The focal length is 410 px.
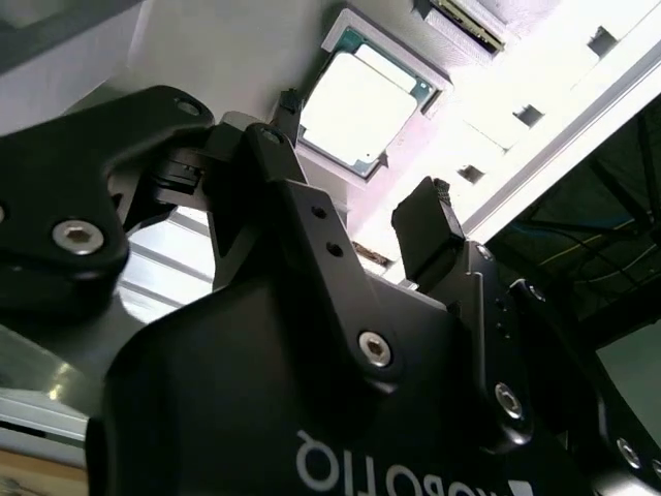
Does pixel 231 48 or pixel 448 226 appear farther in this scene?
pixel 231 48

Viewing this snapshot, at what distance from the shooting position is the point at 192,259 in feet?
0.858

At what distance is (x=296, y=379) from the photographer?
0.219 ft

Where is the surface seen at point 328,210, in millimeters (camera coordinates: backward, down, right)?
(-94, -8, 0)

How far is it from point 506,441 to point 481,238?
19.3 centimetres

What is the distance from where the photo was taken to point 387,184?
0.230 metres

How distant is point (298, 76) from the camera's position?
18.7cm

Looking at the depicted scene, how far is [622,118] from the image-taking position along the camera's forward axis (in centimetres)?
19.8

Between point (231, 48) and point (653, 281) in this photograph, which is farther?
point (653, 281)

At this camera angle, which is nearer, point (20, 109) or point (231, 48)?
point (20, 109)

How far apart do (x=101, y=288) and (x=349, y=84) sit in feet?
0.481

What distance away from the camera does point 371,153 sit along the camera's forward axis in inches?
7.80

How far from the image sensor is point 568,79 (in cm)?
19.0

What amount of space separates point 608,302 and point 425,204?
1.626 meters

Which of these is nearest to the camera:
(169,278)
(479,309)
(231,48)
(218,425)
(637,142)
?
(218,425)

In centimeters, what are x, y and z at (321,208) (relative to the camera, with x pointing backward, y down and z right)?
(-9.3, -0.9, -0.1)

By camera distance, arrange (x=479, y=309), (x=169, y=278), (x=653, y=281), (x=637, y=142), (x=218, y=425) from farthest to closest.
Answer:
1. (x=653, y=281)
2. (x=637, y=142)
3. (x=169, y=278)
4. (x=479, y=309)
5. (x=218, y=425)

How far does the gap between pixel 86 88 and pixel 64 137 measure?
92 mm

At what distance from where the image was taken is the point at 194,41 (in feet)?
0.581

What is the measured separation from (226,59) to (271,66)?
0.065ft

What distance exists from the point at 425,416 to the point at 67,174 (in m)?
0.076

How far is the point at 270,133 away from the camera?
0.381ft

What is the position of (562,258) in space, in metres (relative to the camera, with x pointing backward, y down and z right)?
(-1.325, 0.040, 0.763)
